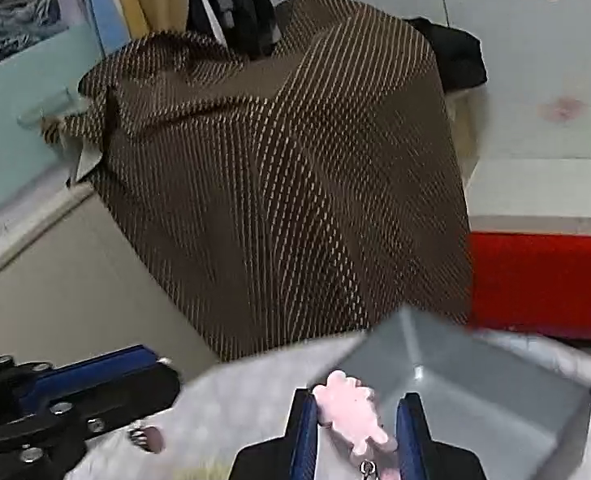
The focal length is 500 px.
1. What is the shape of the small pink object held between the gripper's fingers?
The small pink object has an irregular outline with several rounded lobes, somewhat like a small figure.
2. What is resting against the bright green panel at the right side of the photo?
The bright panel at the right side of the photo is red, not green.
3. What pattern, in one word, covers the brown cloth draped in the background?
Dots
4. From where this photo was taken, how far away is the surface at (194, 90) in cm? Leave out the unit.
80.2
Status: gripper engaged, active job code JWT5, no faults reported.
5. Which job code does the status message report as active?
The status message reports JWT5 as the active job code.
